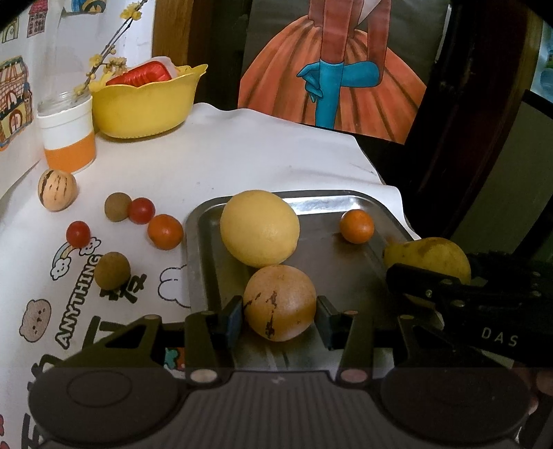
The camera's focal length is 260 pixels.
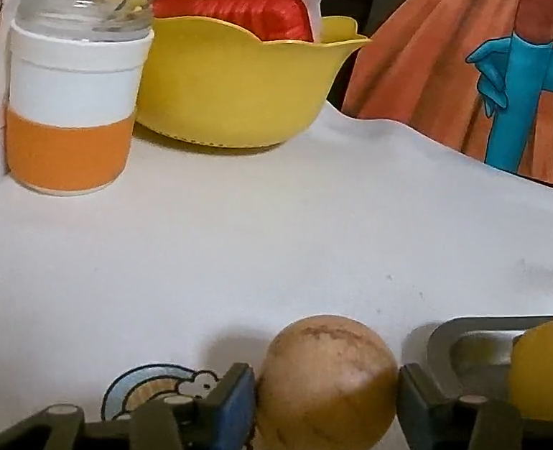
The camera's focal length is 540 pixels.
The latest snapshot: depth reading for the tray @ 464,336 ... 237mm.
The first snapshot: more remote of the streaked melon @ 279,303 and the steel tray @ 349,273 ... The steel tray.
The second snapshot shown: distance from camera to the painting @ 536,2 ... 671mm.
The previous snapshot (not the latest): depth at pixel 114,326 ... 140mm.
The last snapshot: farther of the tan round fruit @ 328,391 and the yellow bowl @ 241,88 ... The yellow bowl.
